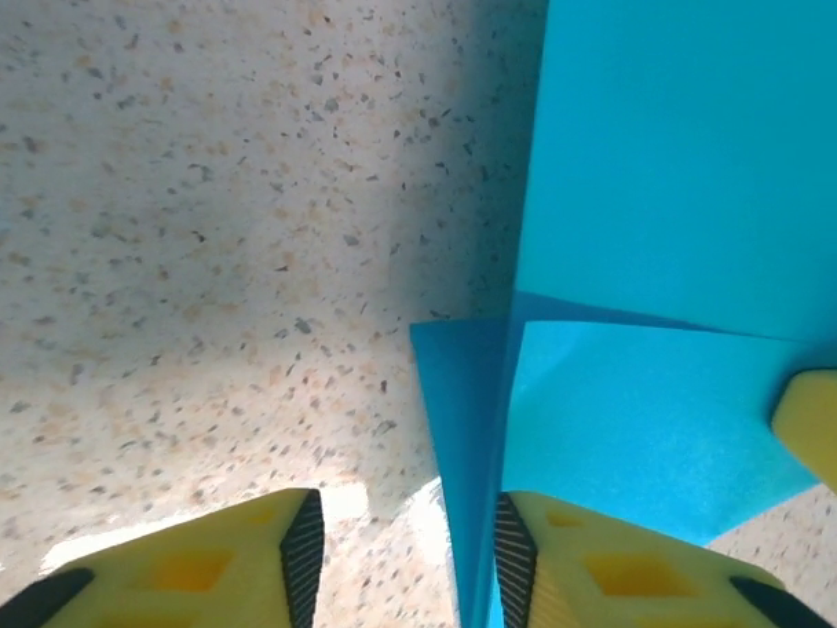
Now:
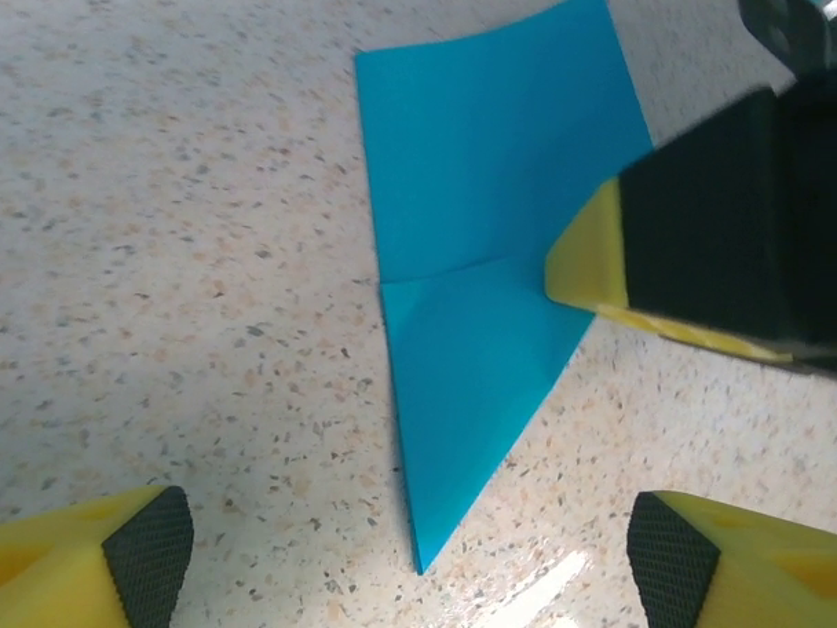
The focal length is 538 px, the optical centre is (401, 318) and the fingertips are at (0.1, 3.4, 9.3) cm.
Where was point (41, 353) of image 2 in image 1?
[62, 258]
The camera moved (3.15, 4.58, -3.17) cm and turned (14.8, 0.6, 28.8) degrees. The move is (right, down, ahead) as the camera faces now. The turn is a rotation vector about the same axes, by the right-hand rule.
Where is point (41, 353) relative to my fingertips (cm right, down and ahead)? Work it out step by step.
Match in image 1: (62, 258)
Lens distortion: small
Without the rotation = (62, 258) rotated by (-14.8, -0.6, -28.8) degrees = (88, 575)
Disparity in y = 575 - 353 = 222 px
Pixels from centre = 575 - 318 = 257 px
Depth = (focal length · move down - pixels from centre · move ahead) / disparity = (538 · 4.58 - 257 · (-3.17)) / 222 = (2464.04 - (-814.69)) / 222 = 3278.73 / 222 = 14.8 cm
Right of the camera = (x - centre x) · depth / focal length = (41 - 401) · 14.8 / 538 = -9.9 cm
Down from the camera = (y - centre y) · depth / focal length = (353 - 318) · 14.8 / 538 = 1.0 cm
From the fingertips = (right, down, depth) - fingertips = (-9.9, 1.0, 14.8) - (0.1, 3.4, 9.3) = (-10.0, -2.4, 5.5) cm
If I closed now, would that point be between the fingertips? no
